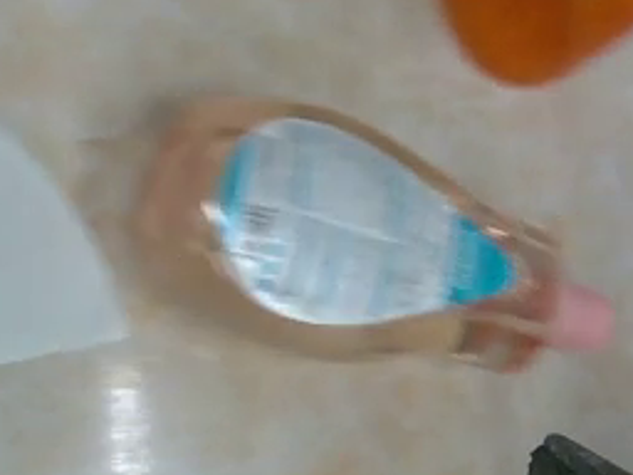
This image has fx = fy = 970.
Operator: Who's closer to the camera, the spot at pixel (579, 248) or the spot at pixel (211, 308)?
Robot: spot at pixel (211, 308)
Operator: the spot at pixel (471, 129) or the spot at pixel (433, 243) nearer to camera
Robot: spot at pixel (433, 243)
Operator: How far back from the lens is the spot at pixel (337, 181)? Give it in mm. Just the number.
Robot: 337
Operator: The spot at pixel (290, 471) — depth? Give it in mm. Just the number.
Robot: 369
